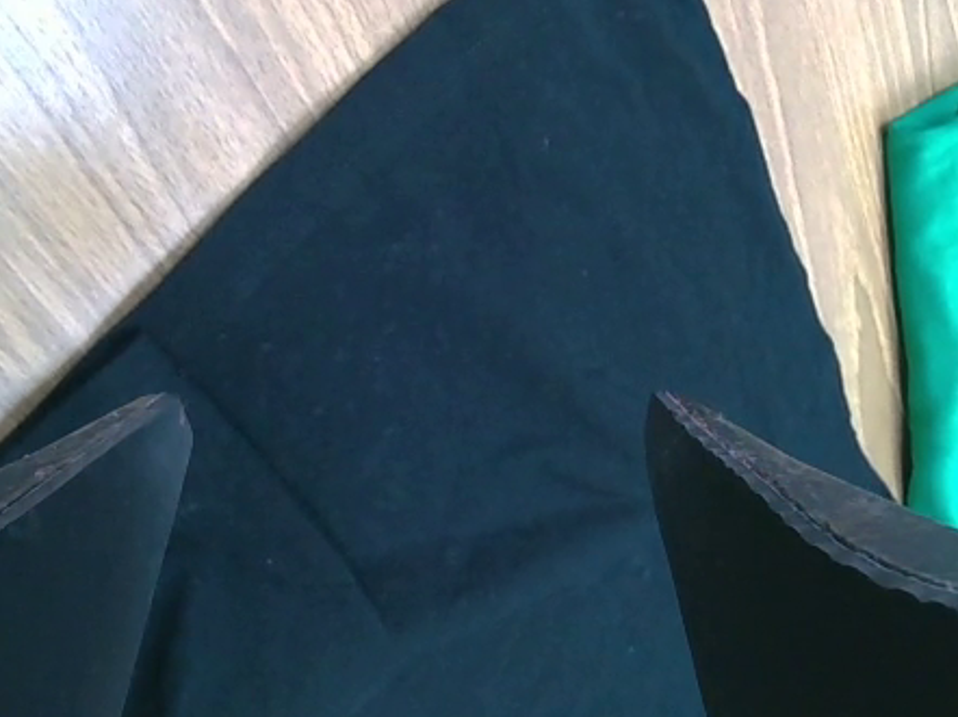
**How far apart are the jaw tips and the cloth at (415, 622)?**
166 mm

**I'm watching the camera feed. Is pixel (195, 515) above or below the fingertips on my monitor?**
below

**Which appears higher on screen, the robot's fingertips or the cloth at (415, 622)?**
the robot's fingertips

